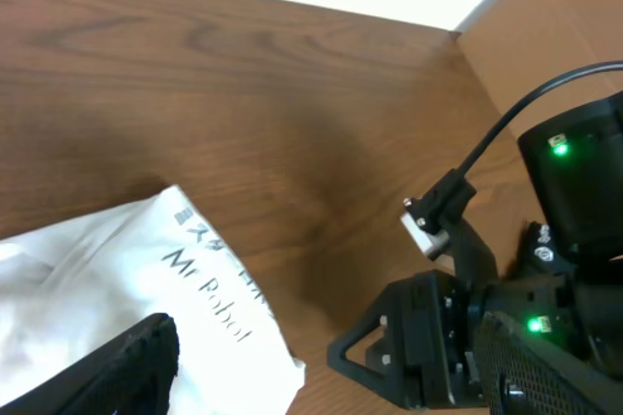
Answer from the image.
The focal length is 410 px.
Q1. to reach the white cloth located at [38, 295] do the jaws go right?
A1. no

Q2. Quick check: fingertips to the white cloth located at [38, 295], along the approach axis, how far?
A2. ~110 mm

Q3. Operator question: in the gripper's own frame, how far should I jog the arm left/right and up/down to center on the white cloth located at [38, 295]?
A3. left by 165 mm; down by 84 mm

